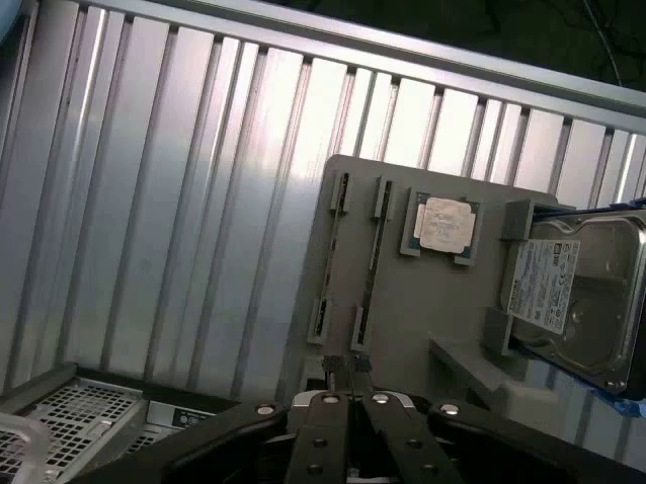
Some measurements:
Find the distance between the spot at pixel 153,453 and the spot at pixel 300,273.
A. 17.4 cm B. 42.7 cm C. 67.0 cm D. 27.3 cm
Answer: D. 27.3 cm
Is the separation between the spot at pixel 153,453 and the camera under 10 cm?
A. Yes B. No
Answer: A. Yes
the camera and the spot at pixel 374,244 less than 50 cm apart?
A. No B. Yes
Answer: B. Yes
